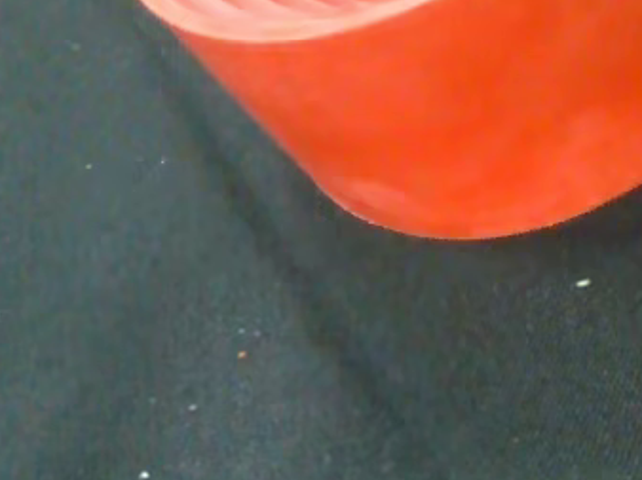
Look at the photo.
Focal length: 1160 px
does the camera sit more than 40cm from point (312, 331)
no

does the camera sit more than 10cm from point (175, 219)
yes

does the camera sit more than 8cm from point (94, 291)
yes

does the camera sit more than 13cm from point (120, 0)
yes

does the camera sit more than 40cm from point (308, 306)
no

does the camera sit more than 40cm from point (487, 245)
no

